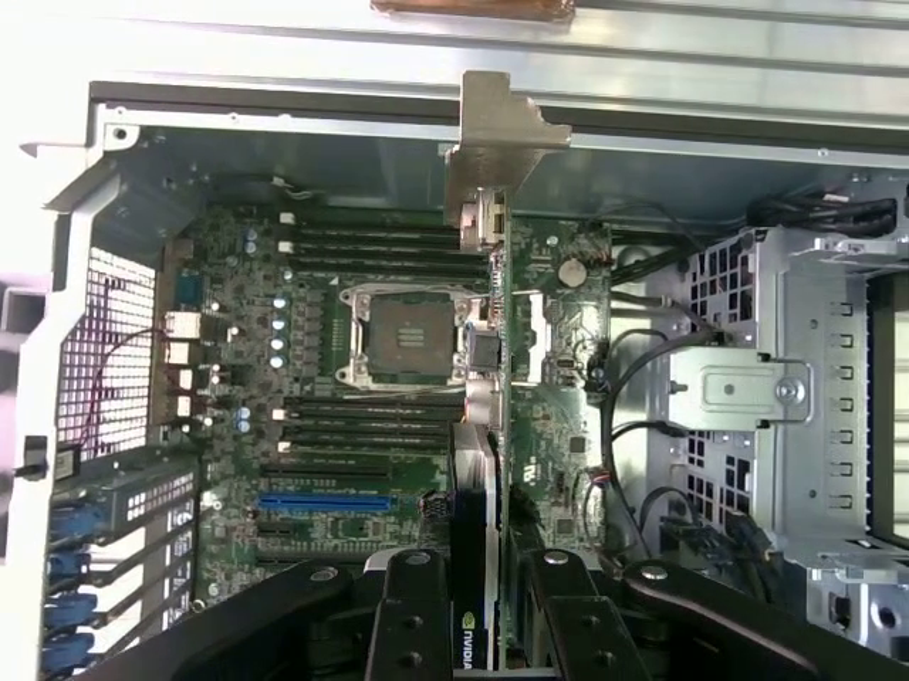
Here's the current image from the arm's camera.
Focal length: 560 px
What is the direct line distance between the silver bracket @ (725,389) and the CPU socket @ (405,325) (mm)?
Best guess: 209 mm.
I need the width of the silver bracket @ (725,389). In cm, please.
4.7 cm
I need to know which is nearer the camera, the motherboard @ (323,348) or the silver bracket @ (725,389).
The silver bracket is closer to the camera.
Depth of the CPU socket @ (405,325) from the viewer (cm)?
Approximately 39.5 cm.
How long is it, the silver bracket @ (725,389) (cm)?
Approximately 8.6 cm.
